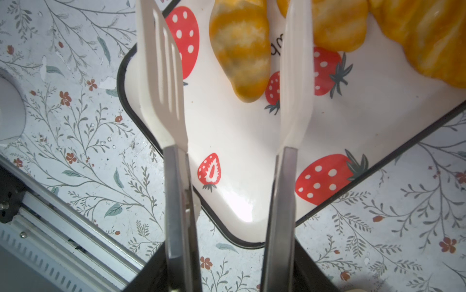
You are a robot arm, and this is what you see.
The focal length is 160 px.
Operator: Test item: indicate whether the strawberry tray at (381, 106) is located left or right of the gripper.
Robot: right
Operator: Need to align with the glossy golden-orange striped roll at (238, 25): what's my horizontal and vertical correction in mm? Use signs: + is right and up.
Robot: (5, 110)
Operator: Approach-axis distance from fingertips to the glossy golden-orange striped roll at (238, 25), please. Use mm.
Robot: 114
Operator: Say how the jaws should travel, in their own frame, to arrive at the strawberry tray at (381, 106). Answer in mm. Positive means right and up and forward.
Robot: (159, 42, 111)
